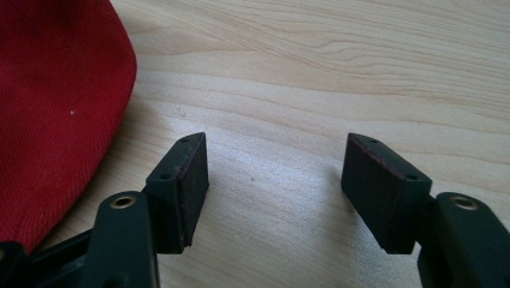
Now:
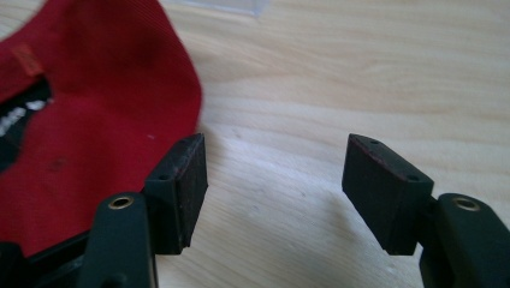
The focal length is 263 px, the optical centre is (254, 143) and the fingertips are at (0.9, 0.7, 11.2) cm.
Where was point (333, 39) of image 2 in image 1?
[291, 15]
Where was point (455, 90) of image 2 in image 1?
[409, 72]
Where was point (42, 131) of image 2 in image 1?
out of view
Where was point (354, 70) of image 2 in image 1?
[311, 48]
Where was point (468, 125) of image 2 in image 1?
[421, 107]
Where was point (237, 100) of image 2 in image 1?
[183, 75]
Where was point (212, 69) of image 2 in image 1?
[156, 40]
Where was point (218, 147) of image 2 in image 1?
[158, 127]
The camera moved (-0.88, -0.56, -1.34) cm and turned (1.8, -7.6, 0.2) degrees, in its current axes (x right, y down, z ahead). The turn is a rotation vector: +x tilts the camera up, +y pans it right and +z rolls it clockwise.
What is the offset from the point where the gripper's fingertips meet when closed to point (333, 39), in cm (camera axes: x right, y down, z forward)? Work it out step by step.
In image 1: (291, 15)
Lens distortion: small
Without the rotation = (291, 15) rotated by (-1.8, 7.6, -0.2) degrees = (326, 22)
Disparity in y = 22 - 39 = -17 px
Pixels from centre = 22 - 143 = -121 px
Depth = (focal length × move down - pixels from centre × move ahead) / disparity = (263 × (-0.56) - (-121) × (-1.34)) / (-17) = (-147.28 - 162.14) / (-17) = -309.42 / (-17) = 18.2 cm
Right of the camera = (x - centre x) × depth / focal length = (333 - 254) × 18.2 / 263 = 5.5 cm
Down from the camera = (y - centre y) × depth / focal length = (39 - 143) × 18.2 / 263 = -7.2 cm
Offset = (right, down, depth) - fingertips = (5.5, -7.2, 18.2) - (0.9, 0.7, 11.2) = (4.6, -7.9, 7.0) cm
Is that point where the fingertips would close? no
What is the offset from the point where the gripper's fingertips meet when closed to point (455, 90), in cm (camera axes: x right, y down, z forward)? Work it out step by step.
In image 1: (409, 72)
Lens distortion: small
Without the rotation = (409, 72) rotated by (-1.8, 7.6, -0.2) degrees = (458, 74)
Disparity in y = 74 - 90 = -16 px
Pixels from centre = 74 - 143 = -69 px
Depth = (focal length × move down - pixels from centre × move ahead) / disparity = (263 × (-0.56) - (-69) × (-1.34)) / (-16) = (-147.28 - 92.46) / (-16) = -239.74 / (-16) = 15.0 cm
Right of the camera ≈ 11.6 cm
Down from the camera ≈ -3.1 cm
Offset = (right, down, depth) - fingertips = (11.6, -3.1, 15.0) - (0.9, 0.7, 11.2) = (10.7, -3.8, 3.8) cm
Is that point where the fingertips would close? no
